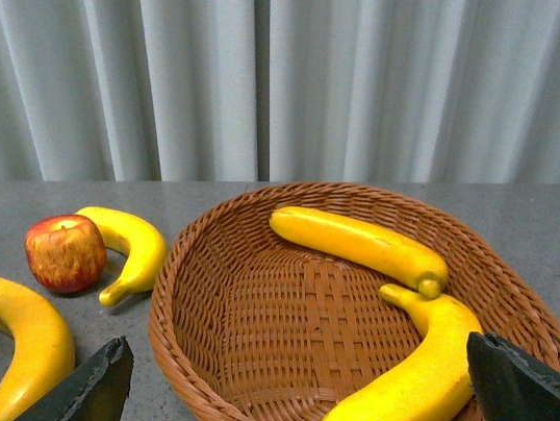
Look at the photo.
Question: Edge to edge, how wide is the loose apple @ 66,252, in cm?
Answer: 6.8 centimeters

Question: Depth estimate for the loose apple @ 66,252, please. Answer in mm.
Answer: 366 millimeters

